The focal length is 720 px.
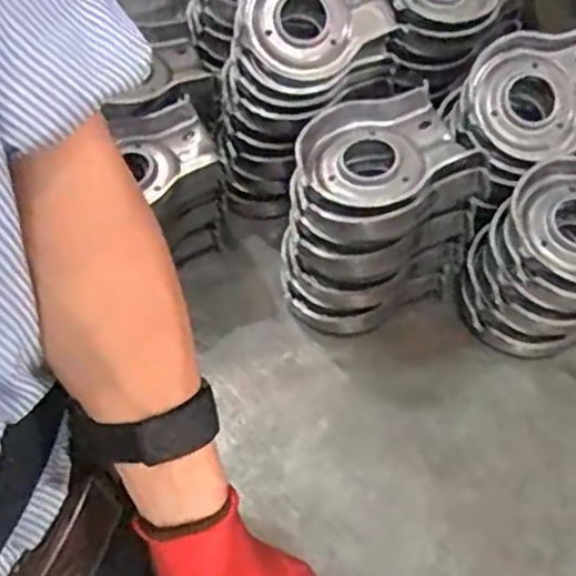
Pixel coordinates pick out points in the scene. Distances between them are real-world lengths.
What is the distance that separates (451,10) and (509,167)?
0.515 ft

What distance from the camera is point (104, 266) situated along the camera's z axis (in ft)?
1.04

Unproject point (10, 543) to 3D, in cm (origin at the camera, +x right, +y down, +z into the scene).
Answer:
(-12.5, 11.5, 33.4)

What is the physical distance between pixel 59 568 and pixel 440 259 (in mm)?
356

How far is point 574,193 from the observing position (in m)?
0.54

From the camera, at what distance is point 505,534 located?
48.7cm

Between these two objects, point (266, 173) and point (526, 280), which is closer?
point (526, 280)

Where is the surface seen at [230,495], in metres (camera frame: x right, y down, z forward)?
(-0.029, 0.103, 0.363)

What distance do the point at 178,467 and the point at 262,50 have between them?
36.4 cm

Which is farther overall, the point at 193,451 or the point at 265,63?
the point at 265,63

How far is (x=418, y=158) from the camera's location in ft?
1.72

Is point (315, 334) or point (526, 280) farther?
point (315, 334)

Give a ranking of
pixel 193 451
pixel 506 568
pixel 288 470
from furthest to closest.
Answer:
pixel 288 470, pixel 506 568, pixel 193 451

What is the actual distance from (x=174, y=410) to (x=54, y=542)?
0.09 metres

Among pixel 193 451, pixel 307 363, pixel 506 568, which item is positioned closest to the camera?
pixel 193 451

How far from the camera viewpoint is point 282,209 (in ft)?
2.27

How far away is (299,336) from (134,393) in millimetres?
268

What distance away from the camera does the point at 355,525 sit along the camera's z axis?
1.626 feet

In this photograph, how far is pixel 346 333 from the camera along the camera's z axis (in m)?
0.59

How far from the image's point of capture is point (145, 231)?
0.33 metres

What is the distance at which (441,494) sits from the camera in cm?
50.4

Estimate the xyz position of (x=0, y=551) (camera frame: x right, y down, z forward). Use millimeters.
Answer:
(-128, 117, 330)

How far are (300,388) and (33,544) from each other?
25.4cm
